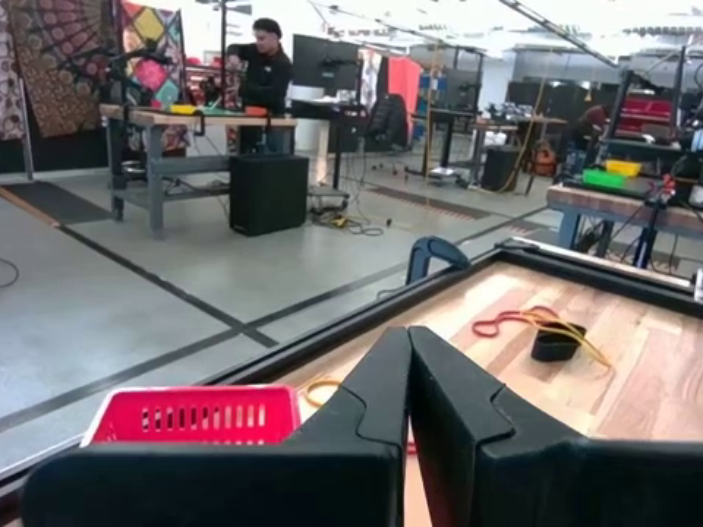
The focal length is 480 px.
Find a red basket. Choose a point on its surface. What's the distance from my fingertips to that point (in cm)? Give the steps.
Where the fingertips would meet: pixel (411, 351), depth ~ 11.0 cm
Red basket: pixel (213, 415), depth ~ 29.3 cm
Forward = object depth - fingertip depth = 29.3 - 11.0 = 18.3 cm
Right of the fingertips ~ -10.6 cm
Down from the fingertips ~ 7.2 cm
Distance = sqrt(forward**2 + right**2 + down**2) = sqrt(18.3**2 + (-10.6)**2 + 7.2**2) = 22.3 cm
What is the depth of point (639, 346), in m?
0.546
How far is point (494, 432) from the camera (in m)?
0.061
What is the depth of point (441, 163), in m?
5.522
